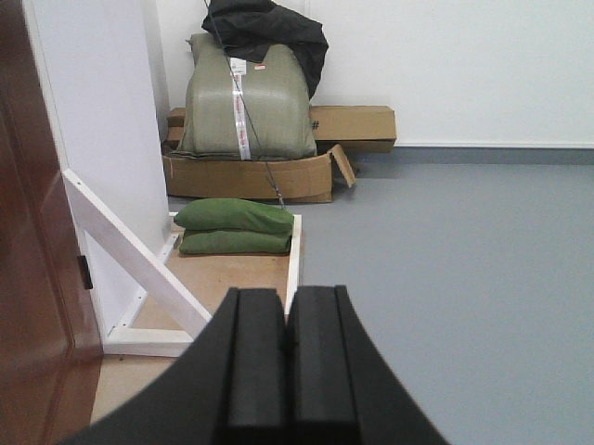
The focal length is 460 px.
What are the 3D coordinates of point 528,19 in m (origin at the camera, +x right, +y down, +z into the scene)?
(1.196, -0.919, 2.310)

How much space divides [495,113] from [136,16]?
1932mm

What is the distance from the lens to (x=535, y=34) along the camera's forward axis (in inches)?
92.15

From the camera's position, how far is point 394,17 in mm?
2349

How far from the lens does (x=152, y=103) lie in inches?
64.84

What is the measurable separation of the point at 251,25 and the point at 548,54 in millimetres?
1516

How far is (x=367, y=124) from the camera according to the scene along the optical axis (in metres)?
2.335

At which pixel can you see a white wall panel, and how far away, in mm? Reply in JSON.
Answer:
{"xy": [101, 139], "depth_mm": 1261}

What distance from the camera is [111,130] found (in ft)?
4.335

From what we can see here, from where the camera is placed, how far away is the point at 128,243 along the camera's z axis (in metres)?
1.144

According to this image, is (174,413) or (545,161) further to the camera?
(545,161)

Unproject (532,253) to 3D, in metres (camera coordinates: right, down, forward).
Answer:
(0.949, 0.194, 1.807)

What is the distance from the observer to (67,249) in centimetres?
106.6

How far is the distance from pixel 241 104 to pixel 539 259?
135.7 cm

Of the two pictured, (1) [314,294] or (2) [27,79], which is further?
(2) [27,79]

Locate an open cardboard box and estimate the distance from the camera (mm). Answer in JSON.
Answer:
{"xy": [250, 176], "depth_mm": 2141}

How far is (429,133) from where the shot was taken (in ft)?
8.592

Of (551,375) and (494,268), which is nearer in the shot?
(551,375)

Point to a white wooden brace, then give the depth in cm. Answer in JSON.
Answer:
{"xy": [129, 260], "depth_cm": 116.5}

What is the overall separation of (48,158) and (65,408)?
1.711 ft

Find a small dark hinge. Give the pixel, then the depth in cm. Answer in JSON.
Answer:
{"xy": [85, 272], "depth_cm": 118.4}

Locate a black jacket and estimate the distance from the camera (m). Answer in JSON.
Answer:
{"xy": [270, 32], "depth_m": 2.146}

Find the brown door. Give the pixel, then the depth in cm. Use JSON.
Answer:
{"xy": [32, 277], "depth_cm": 85.2}
